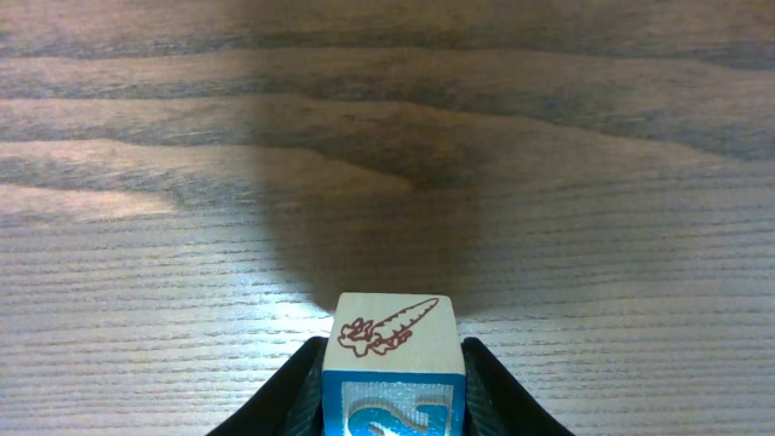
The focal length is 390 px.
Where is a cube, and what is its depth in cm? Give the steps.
Pixel: (394, 367)
Edges: (323, 364), (463, 364)
Size in the image = 463 - 323 = 140 px
Physical size ≈ 2.8 cm
Depth = focal length * physical size / size in the image = 390 * 2.8 / 140 = 7.8 cm
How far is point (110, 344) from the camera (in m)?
0.114
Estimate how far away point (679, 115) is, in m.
0.089
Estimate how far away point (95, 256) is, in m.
0.105
